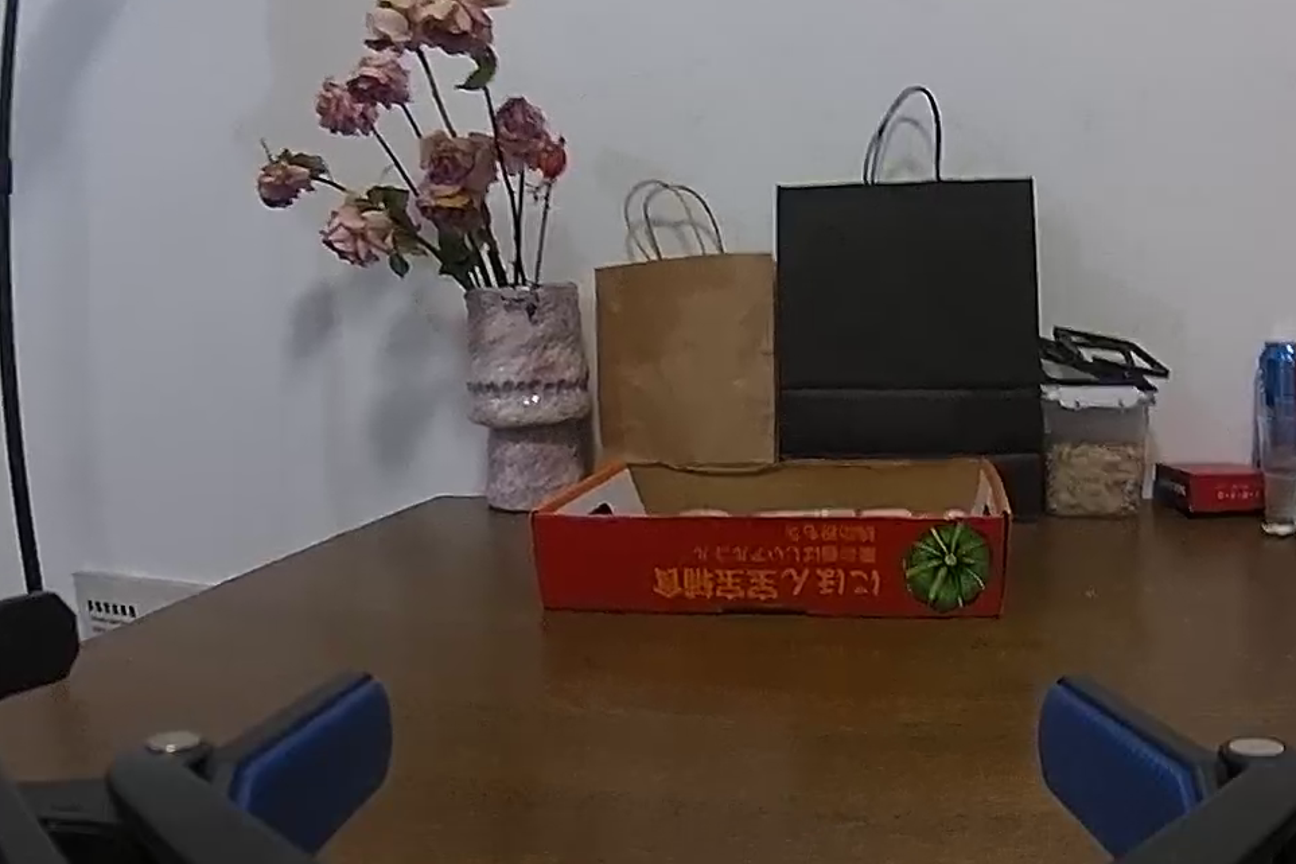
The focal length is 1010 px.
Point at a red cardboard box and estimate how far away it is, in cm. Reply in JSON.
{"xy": [809, 534], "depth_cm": 66.1}
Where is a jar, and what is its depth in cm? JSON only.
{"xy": [1093, 425], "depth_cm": 91.5}
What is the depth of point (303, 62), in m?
1.184
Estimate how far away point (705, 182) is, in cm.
107.8
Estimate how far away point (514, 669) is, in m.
0.588
